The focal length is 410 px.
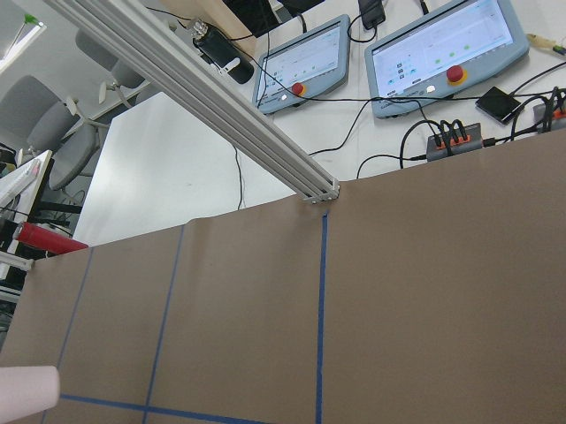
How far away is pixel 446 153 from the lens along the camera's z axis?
0.702m

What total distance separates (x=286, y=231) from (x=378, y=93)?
1.199 feet

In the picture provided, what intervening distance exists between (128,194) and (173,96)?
0.991m

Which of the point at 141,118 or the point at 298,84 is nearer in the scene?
the point at 298,84

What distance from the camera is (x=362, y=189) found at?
0.700 m

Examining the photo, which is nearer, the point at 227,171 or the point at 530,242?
the point at 530,242

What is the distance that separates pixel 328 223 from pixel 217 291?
270mm

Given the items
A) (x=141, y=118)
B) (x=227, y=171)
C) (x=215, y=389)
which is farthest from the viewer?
(x=141, y=118)

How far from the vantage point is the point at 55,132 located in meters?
2.833

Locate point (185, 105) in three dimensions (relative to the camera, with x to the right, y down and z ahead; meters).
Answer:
(-0.128, -0.137, 0.531)

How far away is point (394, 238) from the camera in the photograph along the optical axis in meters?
0.629

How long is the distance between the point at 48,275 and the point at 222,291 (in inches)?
31.92

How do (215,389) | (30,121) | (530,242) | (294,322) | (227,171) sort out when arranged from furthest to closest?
(30,121), (227,171), (215,389), (294,322), (530,242)

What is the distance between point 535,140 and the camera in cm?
55.9

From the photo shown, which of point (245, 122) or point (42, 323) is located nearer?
point (245, 122)

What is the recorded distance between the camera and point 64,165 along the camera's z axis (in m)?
2.816

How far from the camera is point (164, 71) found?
0.482 metres

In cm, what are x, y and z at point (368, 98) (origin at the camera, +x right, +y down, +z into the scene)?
(19.0, -25.3, 92.3)

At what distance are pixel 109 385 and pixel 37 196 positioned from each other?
146.8 cm

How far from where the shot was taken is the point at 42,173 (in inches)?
82.13

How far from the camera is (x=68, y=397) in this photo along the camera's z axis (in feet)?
3.215

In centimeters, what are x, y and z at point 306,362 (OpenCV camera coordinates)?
(3.5, 23.6, 63.5)

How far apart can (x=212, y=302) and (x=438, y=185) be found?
1.564 ft
